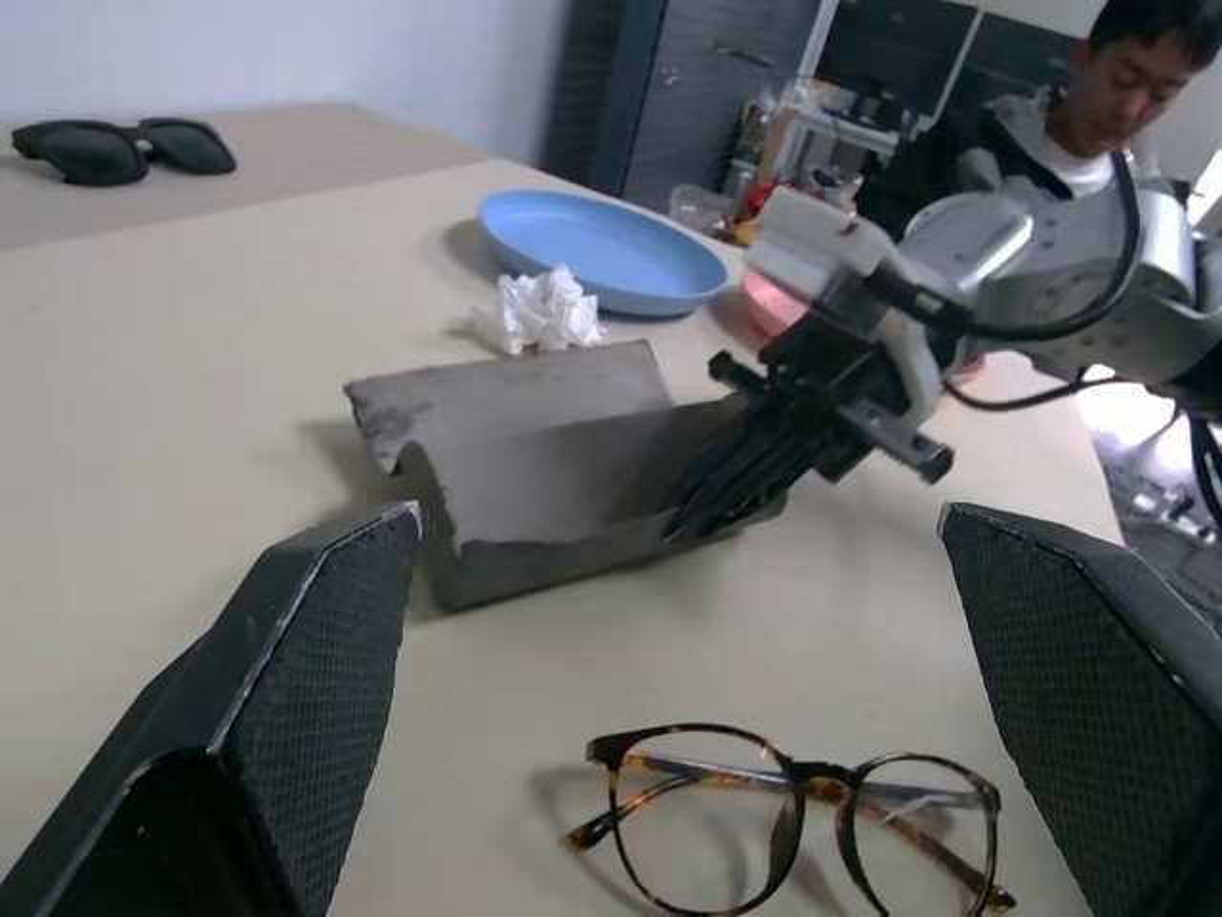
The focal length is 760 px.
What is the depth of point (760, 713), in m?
0.248
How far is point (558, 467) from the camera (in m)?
0.283
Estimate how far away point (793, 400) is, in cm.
28.8
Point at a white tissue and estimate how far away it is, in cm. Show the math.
Pixel: (545, 310)
Endpoints: (473, 317), (596, 304)
Span in the image = √((596 − 473)² + (317 − 304)²) = 124 px
Actual span ≈ 7.6 cm
Depth = focal length × actual span / span in the image = 760 × 7.6 / 124 = 46.6 cm
